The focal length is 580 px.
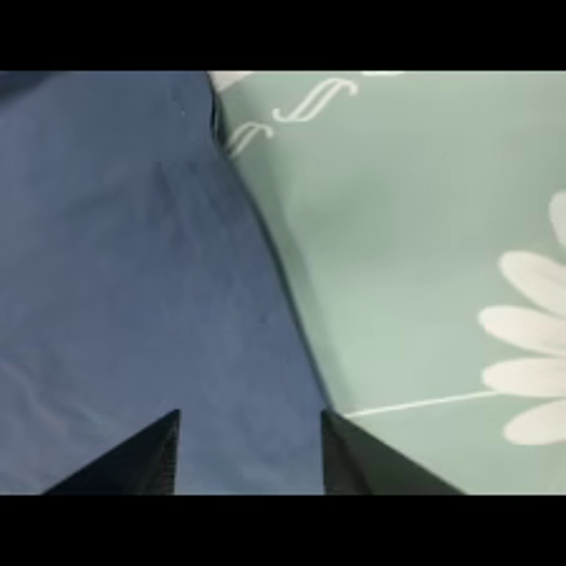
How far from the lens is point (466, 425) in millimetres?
223

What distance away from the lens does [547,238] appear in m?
0.19

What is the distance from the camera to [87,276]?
0.29 metres

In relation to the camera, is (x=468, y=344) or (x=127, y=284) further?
(x=127, y=284)

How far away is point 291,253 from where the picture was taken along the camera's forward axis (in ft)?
0.77

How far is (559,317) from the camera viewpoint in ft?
0.63

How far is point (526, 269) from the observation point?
0.19m

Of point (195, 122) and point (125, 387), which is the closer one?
point (195, 122)

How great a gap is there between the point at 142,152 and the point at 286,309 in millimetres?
92

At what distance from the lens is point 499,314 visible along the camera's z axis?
0.20 meters

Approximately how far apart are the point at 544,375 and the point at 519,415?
0.062ft

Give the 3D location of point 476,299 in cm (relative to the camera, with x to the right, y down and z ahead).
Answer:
(8.1, -0.5, 20.4)

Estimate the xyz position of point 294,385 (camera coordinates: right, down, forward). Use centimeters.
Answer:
(2.2, 3.1, 25.6)

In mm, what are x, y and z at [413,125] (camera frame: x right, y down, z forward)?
(56, -63, 194)

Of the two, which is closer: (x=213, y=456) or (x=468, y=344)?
(x=468, y=344)

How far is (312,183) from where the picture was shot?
0.720ft

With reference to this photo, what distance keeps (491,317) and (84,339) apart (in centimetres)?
20.0

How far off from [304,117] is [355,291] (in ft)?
0.22

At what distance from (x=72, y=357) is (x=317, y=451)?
0.464 feet

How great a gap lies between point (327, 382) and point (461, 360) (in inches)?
2.25

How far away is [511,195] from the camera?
0.612 feet
